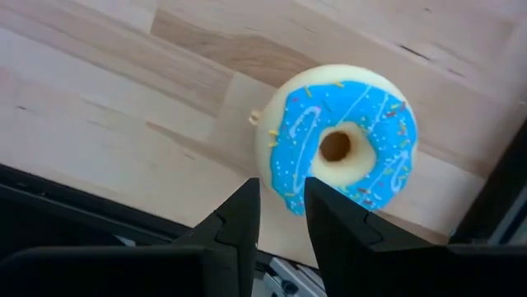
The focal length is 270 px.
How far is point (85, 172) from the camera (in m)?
0.153
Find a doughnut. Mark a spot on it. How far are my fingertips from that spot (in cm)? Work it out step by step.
Where the fingertips would meet: pixel (287, 194), depth ≈ 10.9 cm
Doughnut: pixel (338, 126), depth ≈ 12.4 cm
Ahead = object depth − fingertip depth = 12.4 − 10.9 = 1.5 cm
Right of the fingertips ≈ 2.5 cm
Down from the fingertips ≈ -2.9 cm
Total distance = √(ahead² + right² + down²) = √(1.5² + 2.5² + (-2.9)²) = 4.1 cm
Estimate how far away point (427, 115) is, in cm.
15.9
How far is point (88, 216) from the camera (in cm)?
15.7
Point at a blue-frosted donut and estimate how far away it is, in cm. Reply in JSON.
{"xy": [323, 106], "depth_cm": 11.8}
